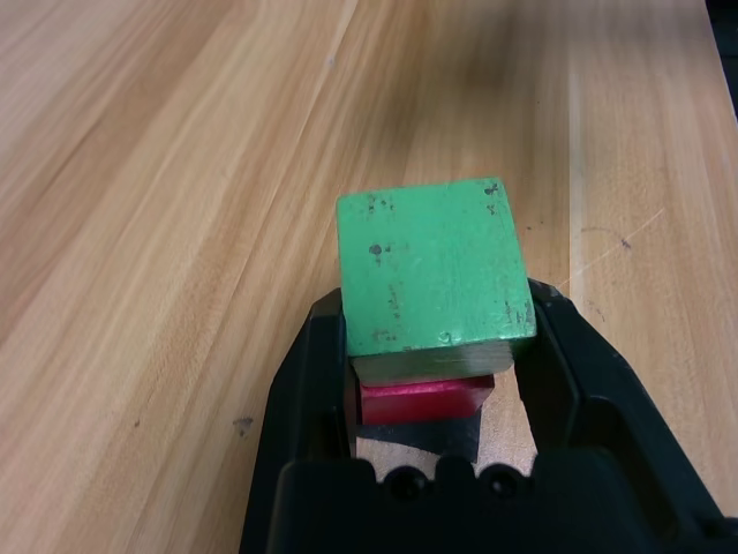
From where this photo was taken, how far away is the surface at (151, 23)? -> around 27cm
Camera distance of the green block at pixel (432, 278)? -> around 10cm
Going by depth from the camera, is the surface at (66, 232) the nearer one relative to the red block at pixel (420, 398)? (Y/N) -> N
Please verify whether the lens is less than 10cm from the surface at (67, 62). (Y/N) -> N
Depth reading at the surface at (667, 323)? -> around 19cm
Please tell me the depth of the surface at (615, 237) as seen from the camera. -> around 21cm
What distance separates the surface at (60, 401) from the camera? -> around 16cm
